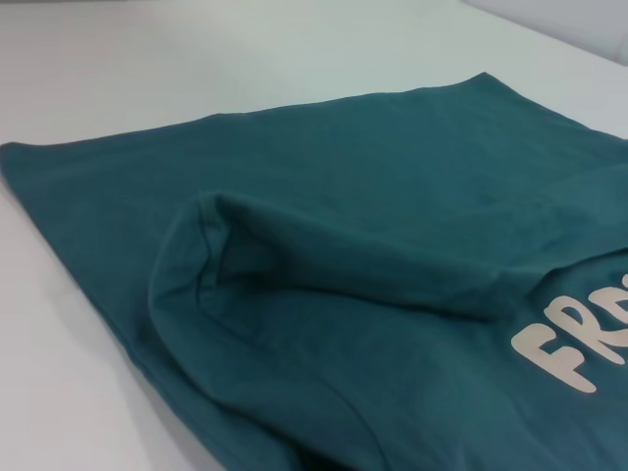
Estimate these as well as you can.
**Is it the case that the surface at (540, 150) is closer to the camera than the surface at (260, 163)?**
no

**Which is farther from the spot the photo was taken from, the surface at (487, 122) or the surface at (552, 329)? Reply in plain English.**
I think the surface at (487, 122).

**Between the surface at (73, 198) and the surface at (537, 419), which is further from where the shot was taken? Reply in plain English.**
The surface at (73, 198) is farther.

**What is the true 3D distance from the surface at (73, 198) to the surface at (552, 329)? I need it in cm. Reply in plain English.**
30.0 centimeters or so.

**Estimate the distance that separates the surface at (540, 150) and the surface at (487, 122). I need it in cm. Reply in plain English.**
6.4 centimeters

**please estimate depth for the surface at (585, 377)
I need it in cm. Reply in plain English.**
30.5 centimeters, roughly.

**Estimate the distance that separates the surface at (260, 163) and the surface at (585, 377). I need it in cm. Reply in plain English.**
Close to 26.7 centimeters.

